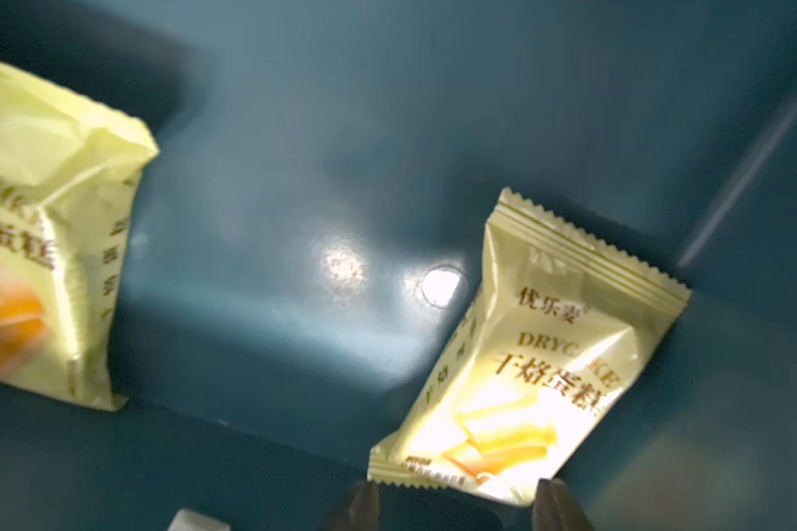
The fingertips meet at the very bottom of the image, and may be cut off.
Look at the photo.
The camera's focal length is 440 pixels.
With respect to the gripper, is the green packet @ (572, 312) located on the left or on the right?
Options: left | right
right
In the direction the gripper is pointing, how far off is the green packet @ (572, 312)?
0.9 in.
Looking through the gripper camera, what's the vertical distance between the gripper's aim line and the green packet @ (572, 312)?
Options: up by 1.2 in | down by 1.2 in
up by 1.2 in
